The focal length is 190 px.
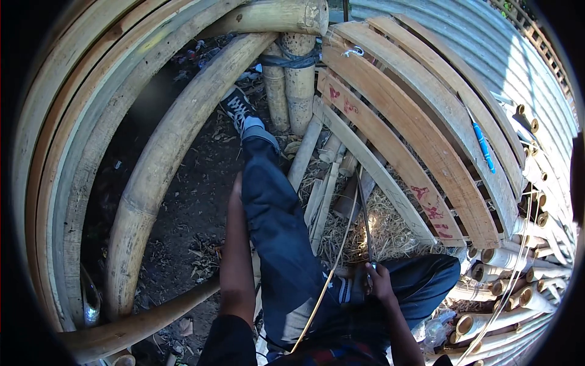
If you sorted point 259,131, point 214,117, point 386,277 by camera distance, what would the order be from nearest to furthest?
point 386,277 → point 259,131 → point 214,117

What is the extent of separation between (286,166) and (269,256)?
39.9 centimetres

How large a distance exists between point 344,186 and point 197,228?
547mm

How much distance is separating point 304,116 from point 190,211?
0.53 m

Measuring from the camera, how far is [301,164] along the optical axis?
0.57 meters

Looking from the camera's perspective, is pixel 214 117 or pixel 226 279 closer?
pixel 226 279

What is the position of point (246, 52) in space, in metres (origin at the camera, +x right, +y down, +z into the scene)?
(-0.098, -0.238, 0.280)

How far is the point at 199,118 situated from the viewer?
9.80 inches

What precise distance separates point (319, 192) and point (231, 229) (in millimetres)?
324

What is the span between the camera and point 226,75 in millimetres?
262

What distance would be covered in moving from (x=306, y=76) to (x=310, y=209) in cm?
41.1

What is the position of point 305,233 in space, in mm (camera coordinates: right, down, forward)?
(12, 114, 389)

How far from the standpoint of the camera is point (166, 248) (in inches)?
21.55

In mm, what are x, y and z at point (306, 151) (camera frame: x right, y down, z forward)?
(22, -87, 582)

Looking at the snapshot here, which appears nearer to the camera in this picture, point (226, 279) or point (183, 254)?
point (226, 279)

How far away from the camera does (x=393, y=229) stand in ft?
1.74

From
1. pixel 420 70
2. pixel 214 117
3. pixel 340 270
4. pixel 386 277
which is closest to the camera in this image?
pixel 420 70

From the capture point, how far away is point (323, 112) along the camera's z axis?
0.57 meters

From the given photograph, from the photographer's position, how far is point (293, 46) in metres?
0.35

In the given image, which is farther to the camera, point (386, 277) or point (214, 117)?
point (214, 117)

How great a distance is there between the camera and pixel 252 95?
2.718 ft

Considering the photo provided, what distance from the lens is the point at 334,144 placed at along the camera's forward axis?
2.086 feet

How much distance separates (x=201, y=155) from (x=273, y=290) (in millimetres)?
598
